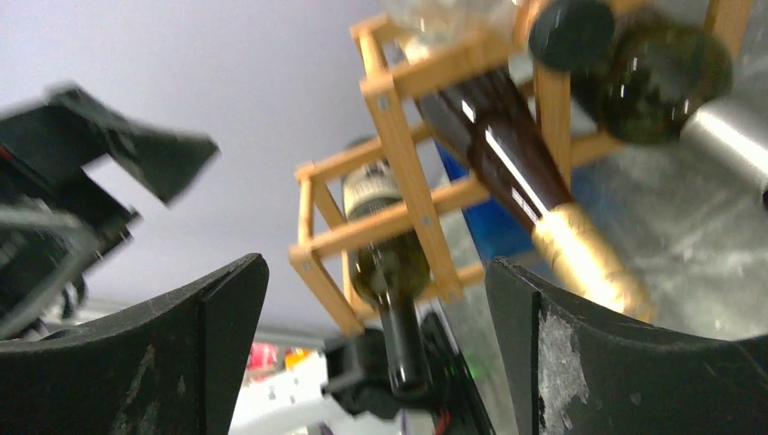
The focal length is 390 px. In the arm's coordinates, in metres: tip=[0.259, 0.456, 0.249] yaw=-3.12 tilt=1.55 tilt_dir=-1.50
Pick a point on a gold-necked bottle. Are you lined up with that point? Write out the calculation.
Gold-necked bottle: at (516, 172)
Spot straight below the gripper: (729, 356)
Offset right in the image ≈ 0.007 m, after correcting for the viewing angle (in raw pixels, the point is left of the landing spot)
Offset up in the image ≈ 0.080 m
Image right, in the arm's axes = (cos(yaw), sin(yaw)) = (cos(-3.12), sin(-3.12)) = (-1.000, -0.022)
Image up, in the arm's axes = (-sin(yaw), cos(yaw)) = (0.022, -1.000)
Move = offset right × image right + offset up × image up = 0.007 × (-1.000, -0.022) + 0.080 × (0.022, -1.000) = (-0.005, -0.080) m
New position = tip + move = (0.259, 0.456) + (-0.005, -0.080) = (0.254, 0.376) m
Length of the move = √((-0.005)² + (-0.080)²) = 0.080 m
Lined up (within 0.02 m)? 0.080 ≥ 0.02, so no
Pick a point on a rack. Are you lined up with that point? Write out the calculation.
Rack: at (398, 136)
Spot straight below the gripper: (729, 356)
Offset right in the image ≈ -0.029 m
Offset up in the image ≈ 0.117 m
Image right, in the arm's axes = (cos(yaw), sin(yaw)) = (cos(-3.12), sin(-3.12)) = (-1.000, -0.022)
Image up, in the arm's axes = (-sin(yaw), cos(yaw)) = (0.022, -1.000)
Move = offset right × image right + offset up × image up = -0.029 × (-1.000, -0.022) + 0.117 × (0.022, -1.000) = (0.032, -0.116) m
New position = tip + move = (0.259, 0.456) + (0.032, -0.116) = (0.291, 0.340) m
Length of the move = √(0.032² + (-0.116)²) = 0.120 m
Lined up (within 0.02 m)? 0.120 ≥ 0.02, so no
